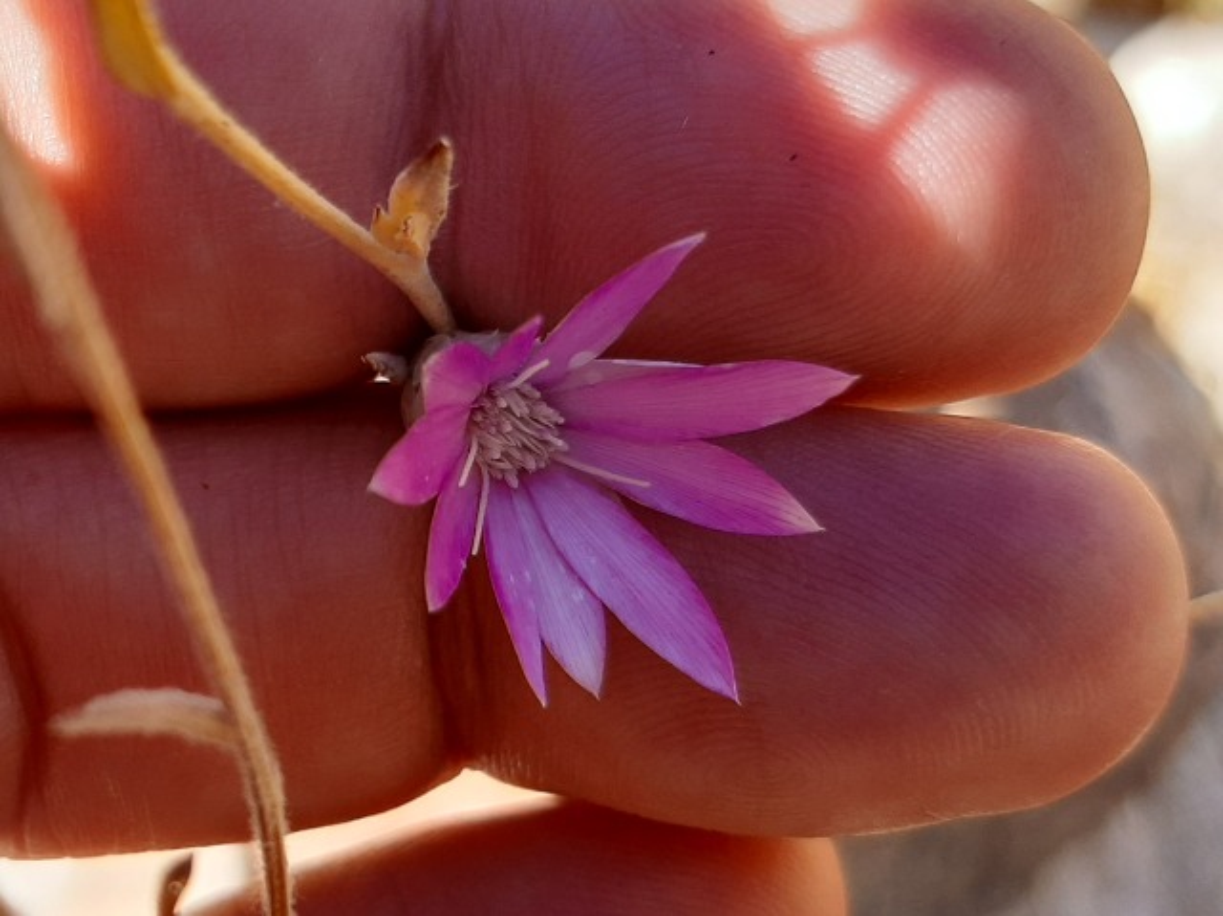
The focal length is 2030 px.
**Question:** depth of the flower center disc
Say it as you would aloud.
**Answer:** eight centimetres

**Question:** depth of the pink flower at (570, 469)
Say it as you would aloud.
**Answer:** eight centimetres

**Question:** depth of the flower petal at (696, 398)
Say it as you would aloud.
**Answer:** eight centimetres

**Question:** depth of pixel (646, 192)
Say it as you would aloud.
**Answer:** eight centimetres

